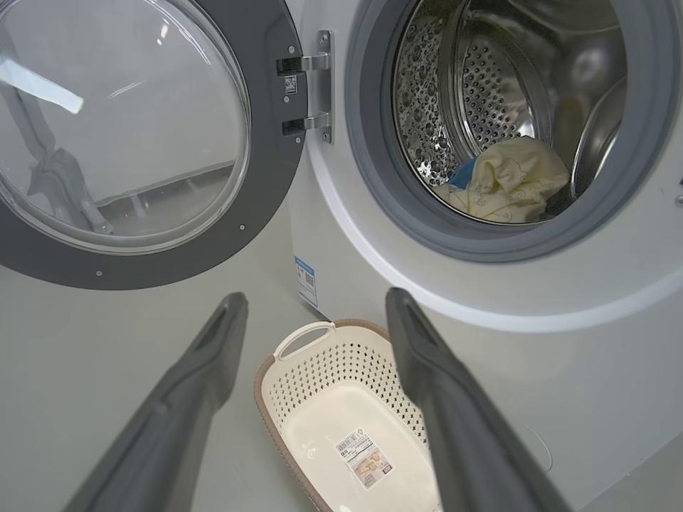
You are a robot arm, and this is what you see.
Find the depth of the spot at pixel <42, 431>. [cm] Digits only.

56.0

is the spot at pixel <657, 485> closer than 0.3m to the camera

No

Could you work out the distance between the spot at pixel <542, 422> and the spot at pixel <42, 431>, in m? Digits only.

0.775

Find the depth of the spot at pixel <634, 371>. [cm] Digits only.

32.6

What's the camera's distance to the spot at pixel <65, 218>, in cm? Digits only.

37.9

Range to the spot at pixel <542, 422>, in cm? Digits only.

43.2

